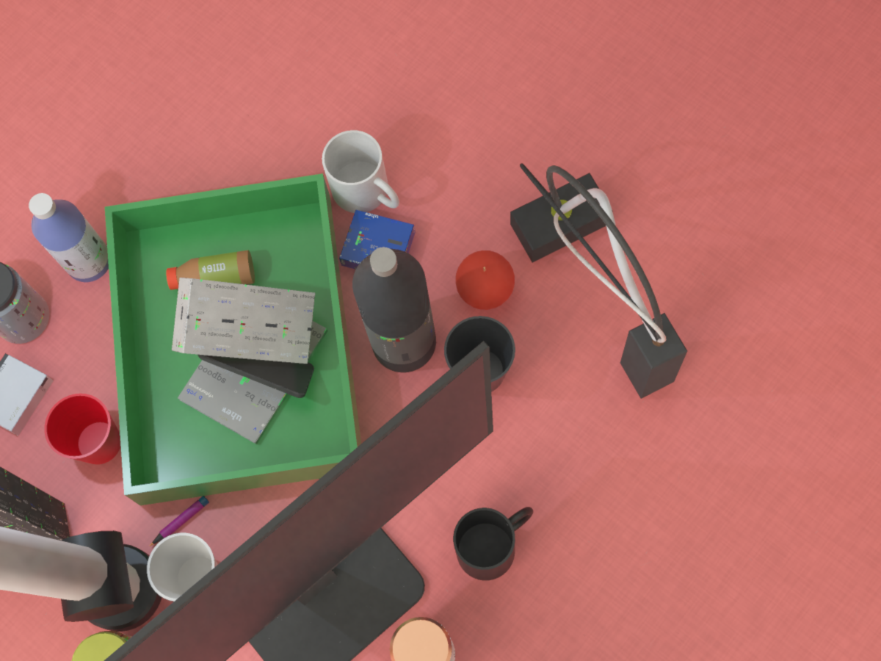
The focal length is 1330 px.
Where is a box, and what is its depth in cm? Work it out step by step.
Pixel: (242, 321)
Edge pixels: (175, 314), (310, 329)
Apparent size = √((310 - 175)² + (329 - 314)²) = 136 px
Real size ≈ 17.8 cm
Depth = focal length × real size / apparent size = 1330 × 17.8 / 136 = 174.1 cm
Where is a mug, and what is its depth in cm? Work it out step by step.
Pixel: (487, 541)
Edge pixels: (471, 576), (497, 511)
Apparent size = √((497 - 471)² + (576 - 511)²) = 70 px
Real size ≈ 8.6 cm
Depth = focal length × real size / apparent size = 1330 × 8.6 / 70 = 163.4 cm
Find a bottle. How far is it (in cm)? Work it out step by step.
Pixel: (68, 238)
Edge pixels: (48, 252), (86, 220)
Apparent size = √((86 - 48)² + (252 - 220)²) = 50 px
Real size ≈ 6.4 cm
Depth = focal length × real size / apparent size = 1330 × 6.4 / 50 = 170.2 cm
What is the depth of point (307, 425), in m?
1.766
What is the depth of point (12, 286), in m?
1.707
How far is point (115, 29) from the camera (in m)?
1.970
